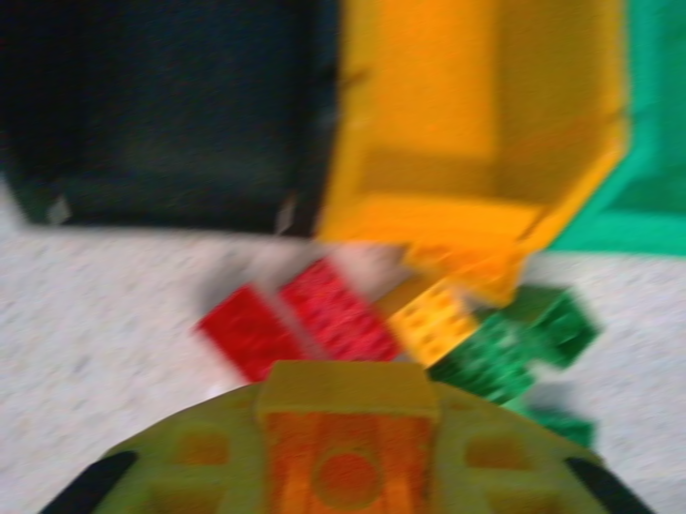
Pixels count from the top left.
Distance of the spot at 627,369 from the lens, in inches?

10.6 inches

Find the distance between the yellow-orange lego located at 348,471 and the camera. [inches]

2.9 inches

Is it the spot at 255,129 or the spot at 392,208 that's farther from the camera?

the spot at 255,129

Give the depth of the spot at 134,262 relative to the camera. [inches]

8.0 inches

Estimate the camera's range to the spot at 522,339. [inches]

8.6 inches

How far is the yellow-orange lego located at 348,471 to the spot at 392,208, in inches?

5.1 inches

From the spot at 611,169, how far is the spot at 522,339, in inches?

3.7 inches

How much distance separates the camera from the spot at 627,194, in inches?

10.5 inches

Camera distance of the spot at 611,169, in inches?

7.1 inches

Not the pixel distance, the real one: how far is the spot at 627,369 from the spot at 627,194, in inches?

4.5 inches

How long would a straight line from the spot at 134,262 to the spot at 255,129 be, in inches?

3.5 inches

